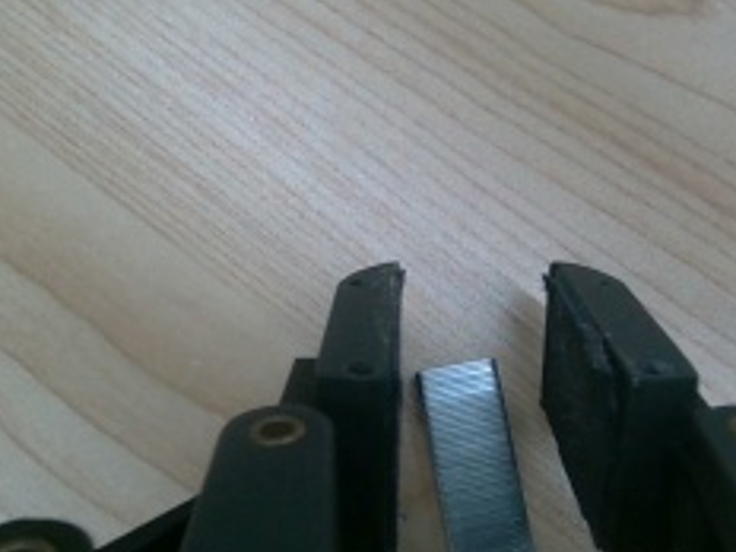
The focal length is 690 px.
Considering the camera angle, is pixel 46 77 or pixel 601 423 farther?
pixel 46 77

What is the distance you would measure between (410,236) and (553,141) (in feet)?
0.10

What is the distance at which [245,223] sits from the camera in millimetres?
121

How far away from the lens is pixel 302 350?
0.12m

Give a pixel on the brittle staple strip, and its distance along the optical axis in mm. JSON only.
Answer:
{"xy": [474, 483], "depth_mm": 103}

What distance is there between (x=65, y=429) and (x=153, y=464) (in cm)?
1.6

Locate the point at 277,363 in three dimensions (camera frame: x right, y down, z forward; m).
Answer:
(-0.015, 0.015, 0.116)

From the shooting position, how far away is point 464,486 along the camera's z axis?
0.10 meters

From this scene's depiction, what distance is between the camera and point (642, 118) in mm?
122

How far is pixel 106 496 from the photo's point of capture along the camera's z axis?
0.371 feet

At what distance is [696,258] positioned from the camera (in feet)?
0.38

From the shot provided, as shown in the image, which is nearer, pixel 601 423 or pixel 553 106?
pixel 601 423

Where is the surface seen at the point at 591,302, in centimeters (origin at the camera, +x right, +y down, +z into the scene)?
(2.7, 0.3, 8.1)

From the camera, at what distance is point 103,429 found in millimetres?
115

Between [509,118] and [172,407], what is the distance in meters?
0.08

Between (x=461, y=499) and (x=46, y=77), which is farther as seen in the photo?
(x=46, y=77)

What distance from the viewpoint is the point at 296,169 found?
123mm

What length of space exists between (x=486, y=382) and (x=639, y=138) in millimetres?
54
